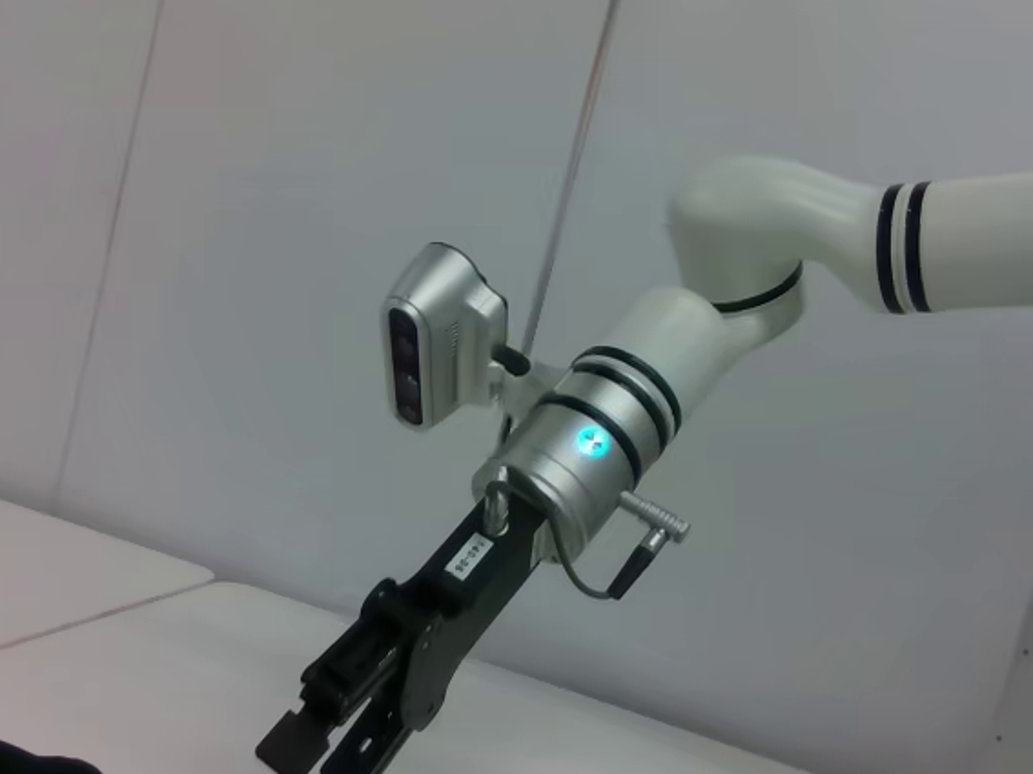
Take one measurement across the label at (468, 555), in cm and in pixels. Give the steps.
Actual span ≈ 2.2 cm
Opposite edges: (453, 574), (484, 538)
Apparent span = √((484 − 453)² + (574 − 538)²) = 48 px
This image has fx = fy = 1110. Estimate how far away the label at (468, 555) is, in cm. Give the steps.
Depth = focal length × actual span / apparent span = 1110 × 2.2 / 48 = 50.9 cm
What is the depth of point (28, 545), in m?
0.872
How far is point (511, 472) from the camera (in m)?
0.502
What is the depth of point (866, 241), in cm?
51.7
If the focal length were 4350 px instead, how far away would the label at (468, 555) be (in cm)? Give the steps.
Depth = focal length × actual span / apparent span = 4350 × 2.2 / 48 = 199.4 cm
